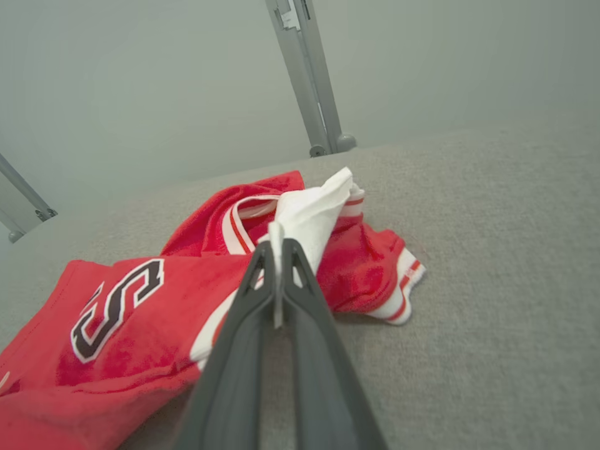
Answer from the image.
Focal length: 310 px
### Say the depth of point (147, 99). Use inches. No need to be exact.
26 in

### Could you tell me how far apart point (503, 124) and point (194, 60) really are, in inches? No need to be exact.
22 in

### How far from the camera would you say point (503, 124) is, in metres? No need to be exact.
0.31 m

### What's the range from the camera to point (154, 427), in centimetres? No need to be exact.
16 cm

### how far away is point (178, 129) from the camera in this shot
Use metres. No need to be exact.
0.71 m

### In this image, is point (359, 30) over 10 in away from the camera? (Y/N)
Y

